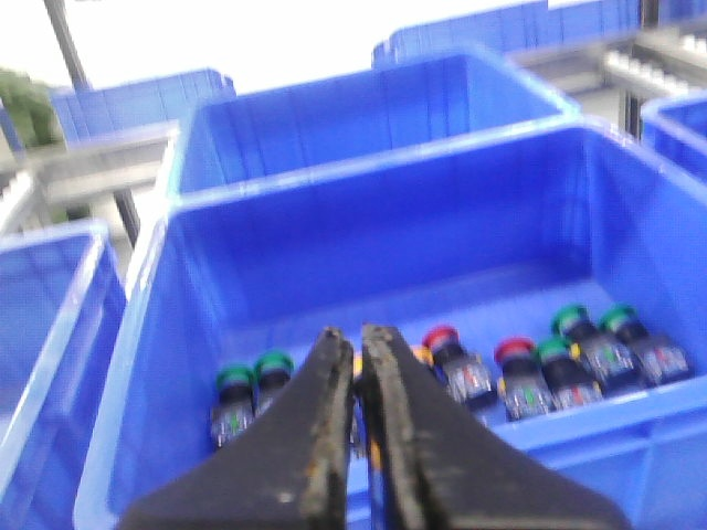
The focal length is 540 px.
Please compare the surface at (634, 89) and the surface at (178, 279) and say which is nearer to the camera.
the surface at (178, 279)
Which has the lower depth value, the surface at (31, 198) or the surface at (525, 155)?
the surface at (525, 155)
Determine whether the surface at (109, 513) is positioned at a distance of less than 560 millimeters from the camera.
yes
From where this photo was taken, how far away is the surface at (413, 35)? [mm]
1492 millimeters
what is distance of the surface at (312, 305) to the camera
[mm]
587 millimeters
